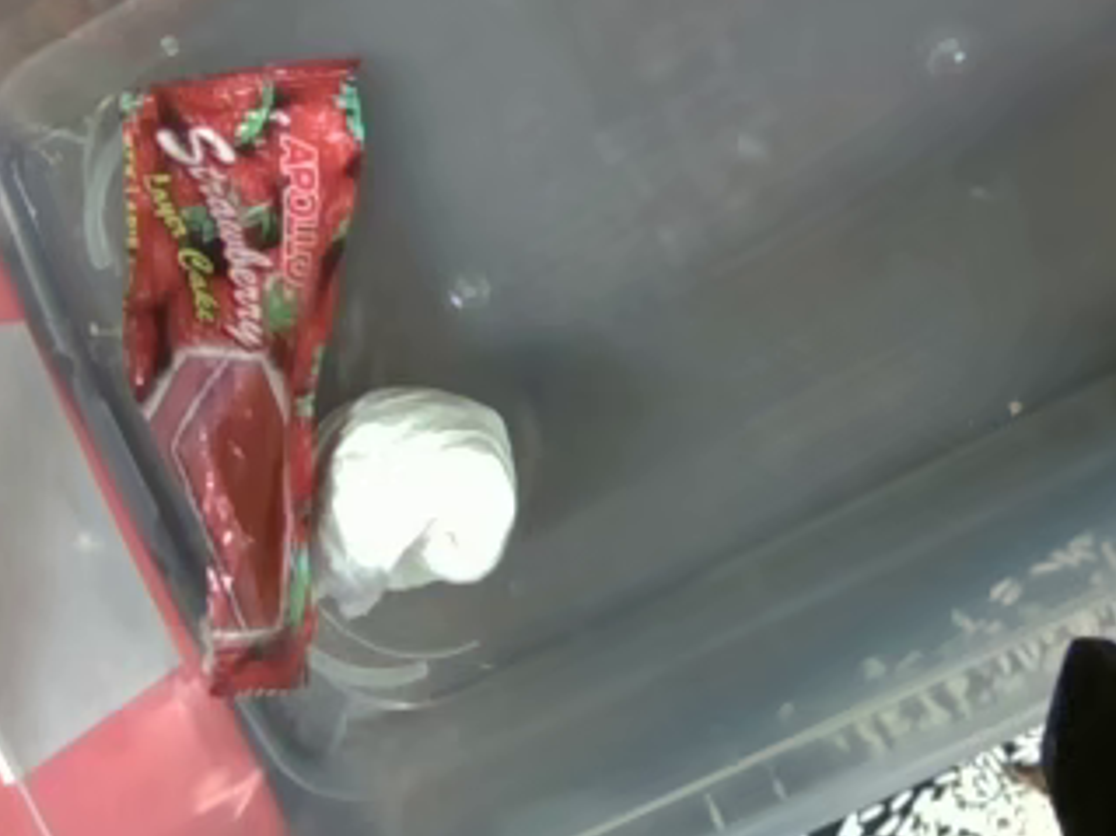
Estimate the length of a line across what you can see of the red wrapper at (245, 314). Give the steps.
Real span ≈ 13.5 cm
Endpoints: (242, 76), (252, 691)
Span in the image = √((252 - 242)² + (691 - 76)²) = 615 px
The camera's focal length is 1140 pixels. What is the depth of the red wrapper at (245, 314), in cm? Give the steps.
Depth = focal length · real span / span in the image = 1140 · 13.5 / 615 = 25.0 cm
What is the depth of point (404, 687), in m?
0.266
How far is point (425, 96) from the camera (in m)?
0.269
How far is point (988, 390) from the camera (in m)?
0.256
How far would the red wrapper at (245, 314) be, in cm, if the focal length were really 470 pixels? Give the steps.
Depth = focal length · real span / span in the image = 470 · 13.5 / 615 = 10.3 cm
